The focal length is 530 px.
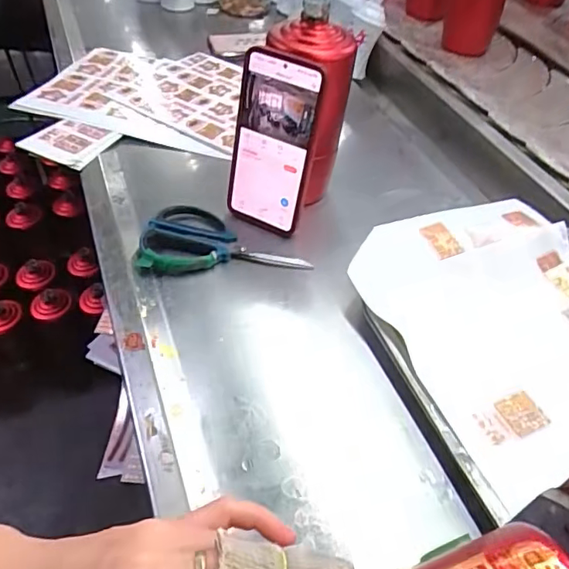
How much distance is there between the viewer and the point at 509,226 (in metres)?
0.545

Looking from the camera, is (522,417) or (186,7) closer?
(522,417)

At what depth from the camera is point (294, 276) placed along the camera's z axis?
0.514 metres

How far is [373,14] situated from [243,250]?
0.523 meters

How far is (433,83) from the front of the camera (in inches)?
29.47

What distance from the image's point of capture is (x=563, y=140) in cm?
69.0

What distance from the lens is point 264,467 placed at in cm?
37.5

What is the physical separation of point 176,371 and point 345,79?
31.1 centimetres

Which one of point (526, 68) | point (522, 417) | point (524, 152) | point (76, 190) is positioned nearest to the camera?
point (522, 417)

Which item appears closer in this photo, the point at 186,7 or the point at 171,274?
the point at 171,274

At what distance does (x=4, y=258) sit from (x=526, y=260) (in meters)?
1.073

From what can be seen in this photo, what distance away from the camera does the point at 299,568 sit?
0.224 metres

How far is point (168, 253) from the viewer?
1.676 feet

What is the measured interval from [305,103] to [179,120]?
27.5 cm

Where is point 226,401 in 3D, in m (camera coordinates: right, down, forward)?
(-0.045, 0.092, 0.414)

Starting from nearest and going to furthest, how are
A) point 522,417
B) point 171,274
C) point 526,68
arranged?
point 522,417 → point 171,274 → point 526,68

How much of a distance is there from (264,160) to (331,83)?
96 mm

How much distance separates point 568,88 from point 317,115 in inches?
20.12

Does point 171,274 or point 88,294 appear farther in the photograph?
point 88,294

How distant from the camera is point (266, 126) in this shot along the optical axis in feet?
1.642

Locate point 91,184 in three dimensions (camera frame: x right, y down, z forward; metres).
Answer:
(-0.209, -0.109, 0.571)

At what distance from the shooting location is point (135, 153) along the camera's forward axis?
0.639 m

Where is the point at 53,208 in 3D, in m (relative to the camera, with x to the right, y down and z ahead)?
(-0.525, -0.173, 1.199)
